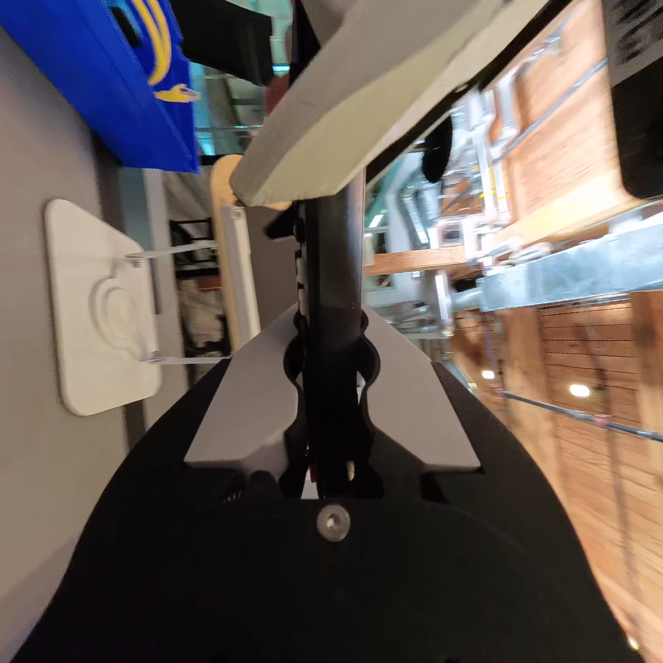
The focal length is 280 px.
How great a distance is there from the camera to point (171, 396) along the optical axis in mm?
464

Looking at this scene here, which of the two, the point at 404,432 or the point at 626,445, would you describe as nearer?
the point at 404,432

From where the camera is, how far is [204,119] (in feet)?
11.24

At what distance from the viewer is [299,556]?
0.149ft

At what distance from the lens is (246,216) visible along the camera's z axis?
0.33 m

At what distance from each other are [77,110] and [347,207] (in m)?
0.46

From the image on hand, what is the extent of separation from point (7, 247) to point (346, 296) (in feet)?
1.04

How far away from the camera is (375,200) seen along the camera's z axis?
4835 mm

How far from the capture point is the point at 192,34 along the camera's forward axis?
947 millimetres

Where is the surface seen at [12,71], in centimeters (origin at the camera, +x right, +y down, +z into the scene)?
(-29.2, -23.8, 25.5)

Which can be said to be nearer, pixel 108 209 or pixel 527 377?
pixel 108 209

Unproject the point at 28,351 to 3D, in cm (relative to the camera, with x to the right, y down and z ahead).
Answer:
(-25.8, 1.7, 23.7)

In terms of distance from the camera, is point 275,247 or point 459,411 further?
point 275,247

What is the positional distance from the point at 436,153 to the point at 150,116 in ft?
5.87

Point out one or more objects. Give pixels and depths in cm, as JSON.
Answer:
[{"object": "blue bin", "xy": [107, 82], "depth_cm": 29.6}, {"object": "pale wooden board", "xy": [229, 251], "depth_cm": 30.8}]

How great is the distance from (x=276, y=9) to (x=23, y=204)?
20.718 ft

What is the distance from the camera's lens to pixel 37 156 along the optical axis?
269mm

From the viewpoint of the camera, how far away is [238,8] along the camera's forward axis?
79.2 cm
